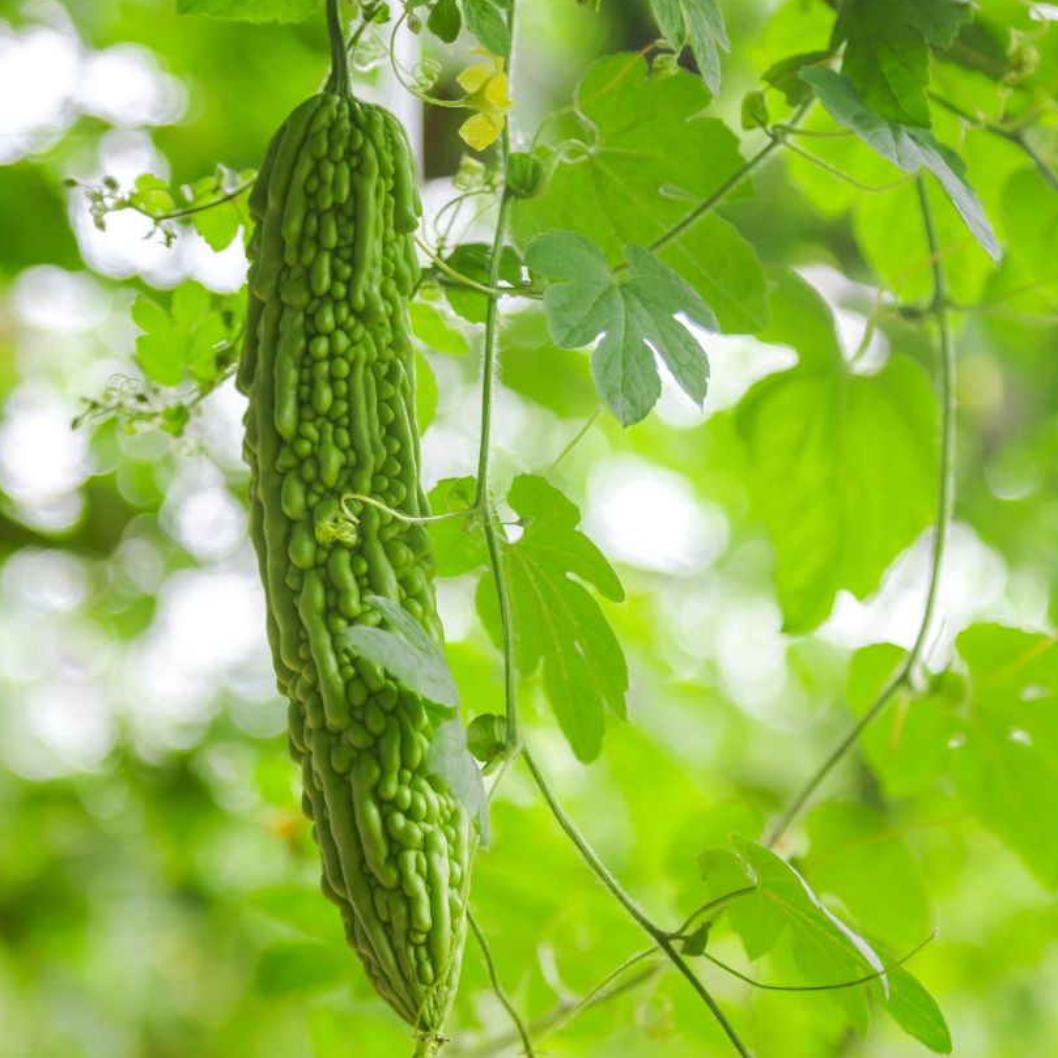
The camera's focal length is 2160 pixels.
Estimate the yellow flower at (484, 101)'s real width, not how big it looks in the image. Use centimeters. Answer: 1.4
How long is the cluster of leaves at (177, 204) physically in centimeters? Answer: 5.3
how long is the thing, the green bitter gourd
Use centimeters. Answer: 22.9
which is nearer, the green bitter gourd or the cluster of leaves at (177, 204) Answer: green bitter gourd
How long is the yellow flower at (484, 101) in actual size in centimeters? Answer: 2.5
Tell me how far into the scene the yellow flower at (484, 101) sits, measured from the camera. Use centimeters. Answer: 56.0
